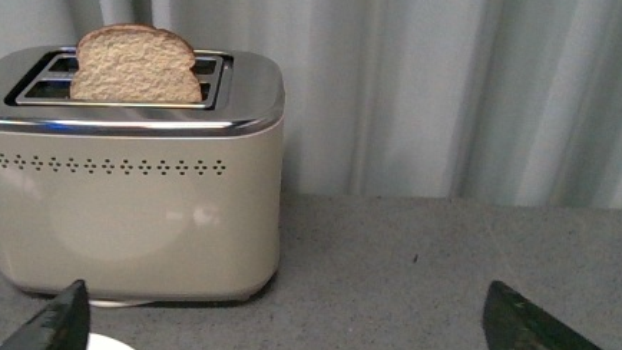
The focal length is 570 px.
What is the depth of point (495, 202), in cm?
67.7
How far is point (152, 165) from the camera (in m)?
0.41
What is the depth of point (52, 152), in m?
0.41
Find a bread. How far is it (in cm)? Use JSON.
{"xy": [136, 65], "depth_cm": 43.7}
